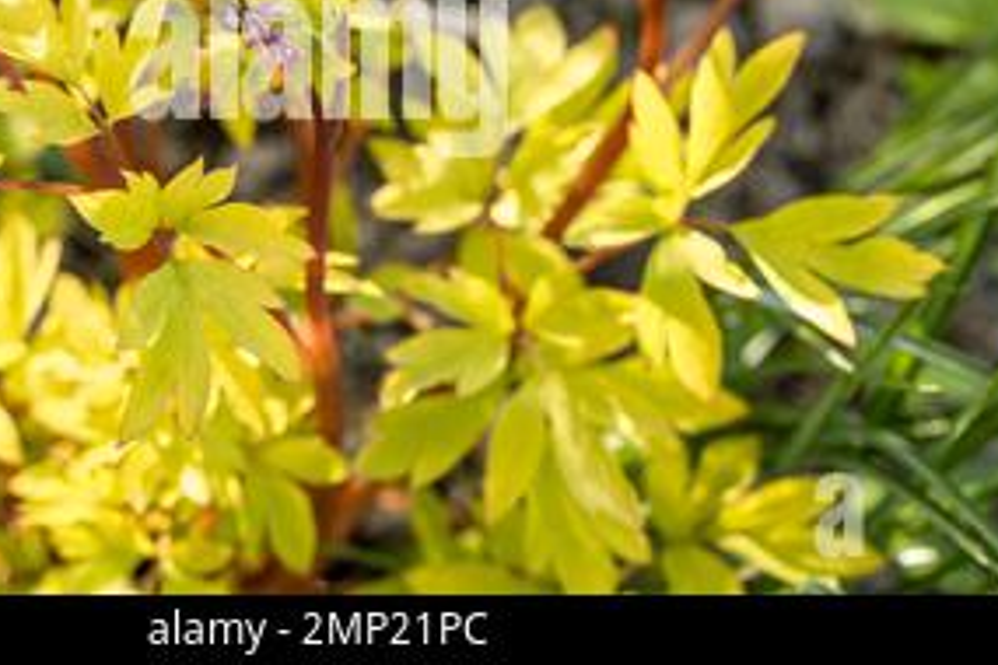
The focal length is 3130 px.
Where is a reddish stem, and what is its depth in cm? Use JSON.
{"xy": [316, 281], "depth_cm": 78.7}
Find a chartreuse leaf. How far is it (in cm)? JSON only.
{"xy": [194, 218], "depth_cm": 74.1}
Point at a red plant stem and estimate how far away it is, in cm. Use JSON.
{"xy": [702, 33], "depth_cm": 82.9}
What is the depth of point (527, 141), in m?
0.850
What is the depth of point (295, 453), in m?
0.845
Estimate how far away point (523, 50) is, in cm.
87.8
